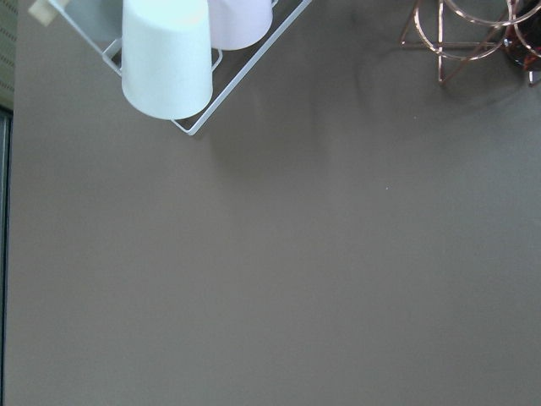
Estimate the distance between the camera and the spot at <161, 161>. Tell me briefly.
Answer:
Close to 406 millimeters.
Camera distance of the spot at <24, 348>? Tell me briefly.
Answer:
Somewhere near 399 millimeters.
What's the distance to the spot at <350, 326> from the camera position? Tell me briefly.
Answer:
Around 380 millimeters.
